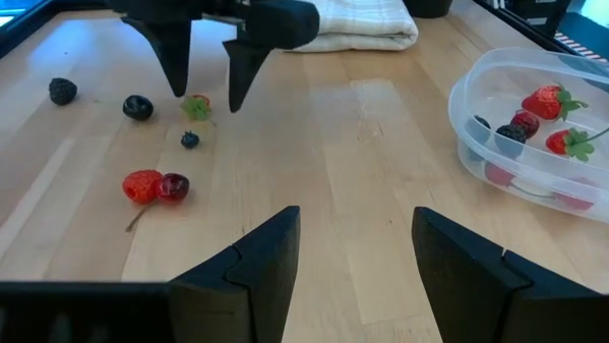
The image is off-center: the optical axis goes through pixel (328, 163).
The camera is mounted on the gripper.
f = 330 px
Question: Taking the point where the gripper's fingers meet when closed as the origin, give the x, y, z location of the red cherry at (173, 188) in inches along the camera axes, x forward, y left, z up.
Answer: (4.9, 4.7, 0.0)

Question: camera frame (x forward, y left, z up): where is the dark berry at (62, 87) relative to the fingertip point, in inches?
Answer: (8.7, 11.0, 3.8)

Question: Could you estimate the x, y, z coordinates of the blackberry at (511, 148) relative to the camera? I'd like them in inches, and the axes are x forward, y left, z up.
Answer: (8.5, -4.7, 0.4)

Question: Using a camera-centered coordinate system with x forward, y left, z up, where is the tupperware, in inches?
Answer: (7.7, -6.5, -0.5)

